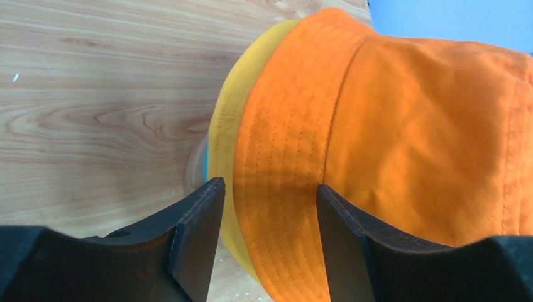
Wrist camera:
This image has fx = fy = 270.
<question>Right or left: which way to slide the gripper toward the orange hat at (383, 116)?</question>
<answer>right</answer>
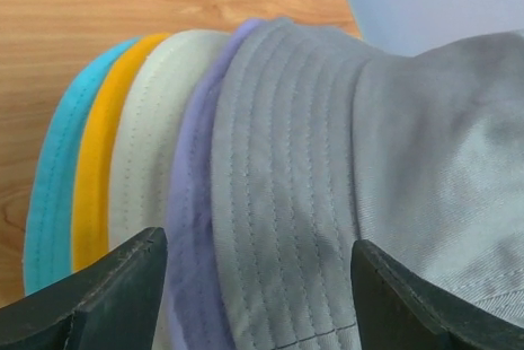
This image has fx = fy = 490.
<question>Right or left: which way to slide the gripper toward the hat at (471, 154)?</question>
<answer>right</answer>
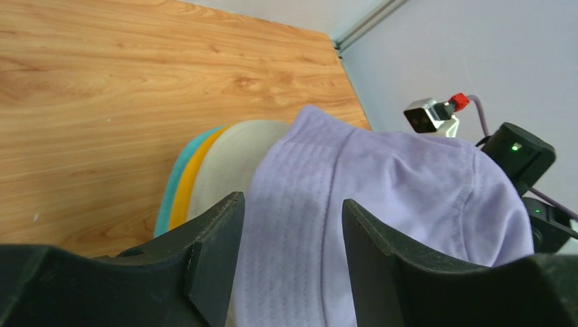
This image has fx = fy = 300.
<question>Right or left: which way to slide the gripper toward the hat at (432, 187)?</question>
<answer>right</answer>
